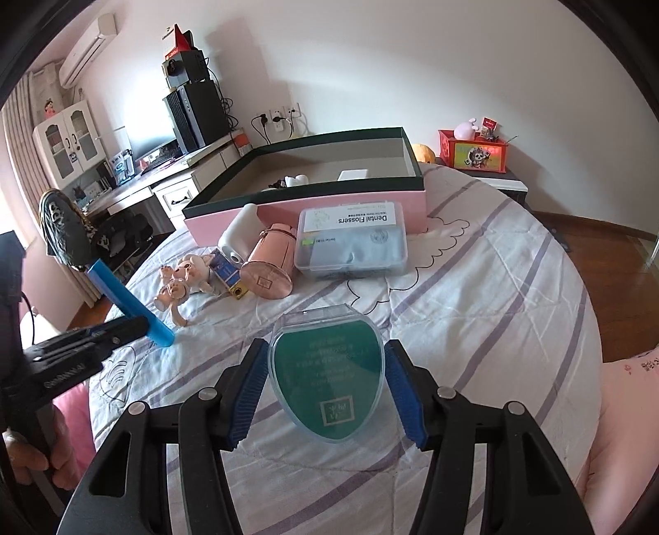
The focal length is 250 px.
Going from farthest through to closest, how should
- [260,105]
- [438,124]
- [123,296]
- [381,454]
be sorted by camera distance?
1. [260,105]
2. [438,124]
3. [123,296]
4. [381,454]

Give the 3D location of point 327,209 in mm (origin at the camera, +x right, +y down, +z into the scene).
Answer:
(3, -62, 210)

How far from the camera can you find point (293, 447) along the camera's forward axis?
12.1 centimetres

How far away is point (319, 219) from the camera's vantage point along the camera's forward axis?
0.208 m

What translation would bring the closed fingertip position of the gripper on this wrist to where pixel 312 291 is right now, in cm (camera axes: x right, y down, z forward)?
(-1.1, -2.9, 8.0)

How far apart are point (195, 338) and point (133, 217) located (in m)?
1.835

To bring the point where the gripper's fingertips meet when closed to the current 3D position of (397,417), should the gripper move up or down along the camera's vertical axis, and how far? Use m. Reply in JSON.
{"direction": "down", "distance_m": 0.039}

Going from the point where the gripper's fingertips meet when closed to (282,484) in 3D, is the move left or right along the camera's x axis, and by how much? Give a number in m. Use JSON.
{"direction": "left", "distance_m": 0.024}

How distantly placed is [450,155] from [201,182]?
1162 millimetres

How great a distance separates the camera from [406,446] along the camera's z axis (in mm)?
109

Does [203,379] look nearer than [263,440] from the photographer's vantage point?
No

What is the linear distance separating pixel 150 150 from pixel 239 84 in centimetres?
75.1

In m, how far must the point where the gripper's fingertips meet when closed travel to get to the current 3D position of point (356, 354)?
0.025

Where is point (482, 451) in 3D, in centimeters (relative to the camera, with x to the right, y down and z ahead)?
(8.4, 9.0, 9.3)

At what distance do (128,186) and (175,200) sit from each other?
22.46 inches

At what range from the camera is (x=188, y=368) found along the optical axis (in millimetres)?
173

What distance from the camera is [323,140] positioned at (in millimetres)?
395

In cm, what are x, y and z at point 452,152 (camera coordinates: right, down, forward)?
(60.2, -60.6, 96.9)

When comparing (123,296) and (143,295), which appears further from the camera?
(143,295)

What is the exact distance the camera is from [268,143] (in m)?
1.285

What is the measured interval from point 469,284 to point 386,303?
0.226ft

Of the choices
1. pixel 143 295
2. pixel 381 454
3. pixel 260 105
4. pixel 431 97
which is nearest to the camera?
pixel 381 454

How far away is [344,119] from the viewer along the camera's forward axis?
1.144 metres

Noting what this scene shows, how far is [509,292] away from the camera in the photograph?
15.9 centimetres

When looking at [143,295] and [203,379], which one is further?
[143,295]

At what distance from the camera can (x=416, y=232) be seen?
235 millimetres

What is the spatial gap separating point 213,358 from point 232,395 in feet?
0.396
